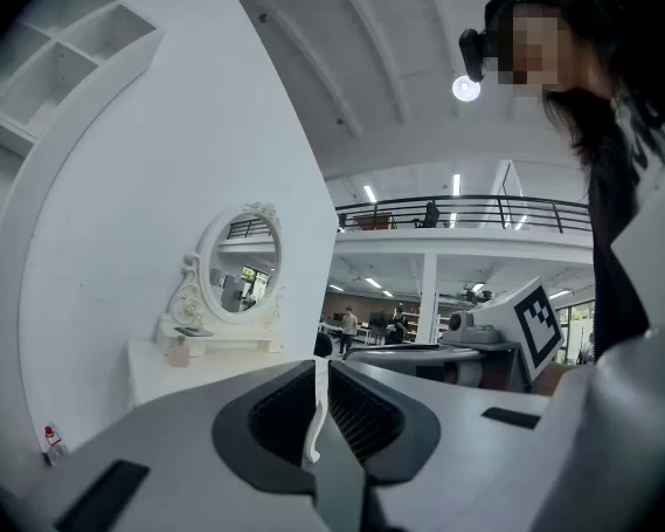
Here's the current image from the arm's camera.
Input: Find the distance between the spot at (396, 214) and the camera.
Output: 3.90 metres
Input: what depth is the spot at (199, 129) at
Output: 0.61 metres
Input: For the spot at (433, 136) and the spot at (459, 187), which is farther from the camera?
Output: The spot at (459, 187)
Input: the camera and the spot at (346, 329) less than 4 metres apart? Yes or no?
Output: No
